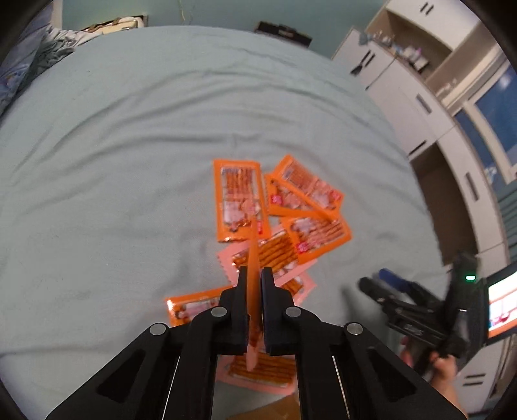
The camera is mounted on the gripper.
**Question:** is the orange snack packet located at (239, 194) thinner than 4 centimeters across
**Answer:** No

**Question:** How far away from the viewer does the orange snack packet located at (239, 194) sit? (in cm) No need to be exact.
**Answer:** 25 centimeters

